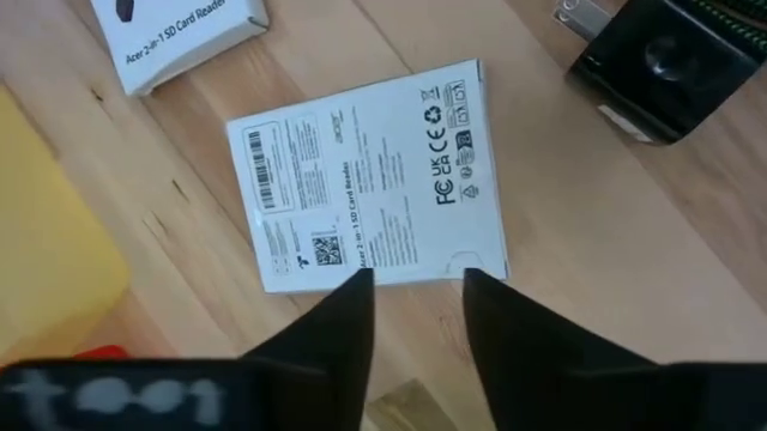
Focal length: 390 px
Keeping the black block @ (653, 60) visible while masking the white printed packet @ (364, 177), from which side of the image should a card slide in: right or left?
Left
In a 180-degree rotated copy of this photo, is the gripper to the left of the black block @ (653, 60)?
No
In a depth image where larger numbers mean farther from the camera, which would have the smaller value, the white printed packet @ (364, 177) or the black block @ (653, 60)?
The black block
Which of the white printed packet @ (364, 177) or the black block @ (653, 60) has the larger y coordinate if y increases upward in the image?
The black block
